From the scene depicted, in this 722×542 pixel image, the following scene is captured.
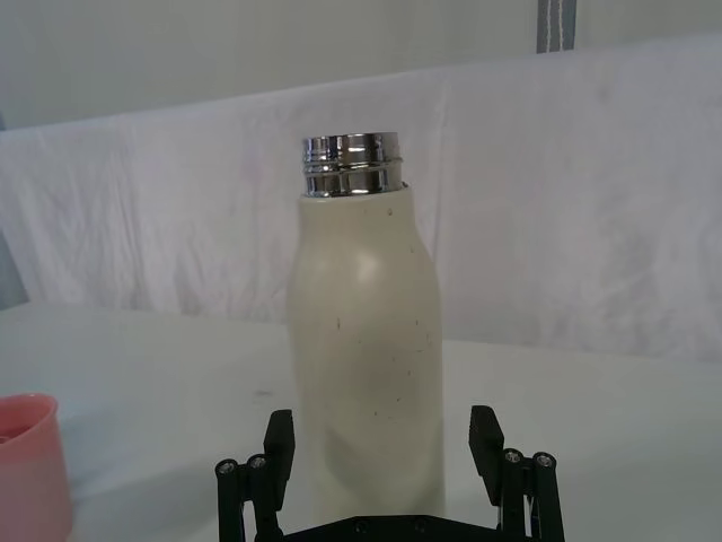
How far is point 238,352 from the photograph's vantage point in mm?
527

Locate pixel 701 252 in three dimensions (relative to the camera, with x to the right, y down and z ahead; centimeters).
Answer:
(34.3, -2.6, 44.9)

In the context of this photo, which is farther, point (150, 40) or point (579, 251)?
point (150, 40)

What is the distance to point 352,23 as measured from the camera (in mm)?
764

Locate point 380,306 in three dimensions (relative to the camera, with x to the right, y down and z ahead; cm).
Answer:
(0.6, 1.1, 16.9)

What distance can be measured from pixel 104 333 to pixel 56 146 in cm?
38.2

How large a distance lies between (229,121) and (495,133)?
366 mm

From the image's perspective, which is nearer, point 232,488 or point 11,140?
point 232,488

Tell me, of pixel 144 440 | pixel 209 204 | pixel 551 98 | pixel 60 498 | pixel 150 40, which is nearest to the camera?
pixel 60 498

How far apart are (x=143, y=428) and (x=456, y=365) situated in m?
0.301

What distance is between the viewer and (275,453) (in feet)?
0.499

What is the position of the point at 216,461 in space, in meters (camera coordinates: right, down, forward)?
(-0.113, 0.139, 0.335)

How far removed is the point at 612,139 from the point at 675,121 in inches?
2.17

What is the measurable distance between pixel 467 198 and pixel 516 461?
16.26 inches

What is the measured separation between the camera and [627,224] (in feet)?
1.530

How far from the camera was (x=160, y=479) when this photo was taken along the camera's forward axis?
0.319 metres

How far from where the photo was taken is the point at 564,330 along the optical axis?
520 mm

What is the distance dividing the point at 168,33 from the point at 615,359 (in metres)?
0.981

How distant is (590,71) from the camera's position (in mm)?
445

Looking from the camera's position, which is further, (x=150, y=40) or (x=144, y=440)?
(x=150, y=40)

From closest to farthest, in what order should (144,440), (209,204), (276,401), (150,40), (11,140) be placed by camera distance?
(144,440) → (276,401) → (209,204) → (11,140) → (150,40)

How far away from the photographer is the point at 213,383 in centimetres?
45.6

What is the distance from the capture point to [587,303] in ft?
1.650
